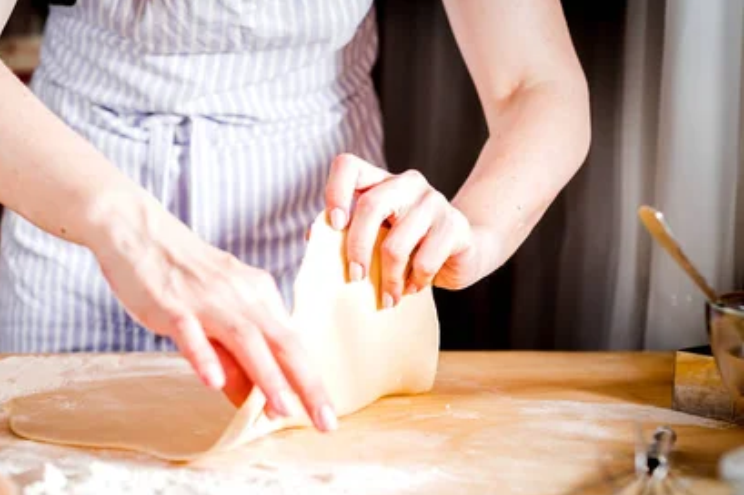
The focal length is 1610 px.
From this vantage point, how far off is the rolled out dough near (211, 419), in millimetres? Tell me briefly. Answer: Measured from the camera, the rolled out dough near (211, 419) is 1230 mm away.
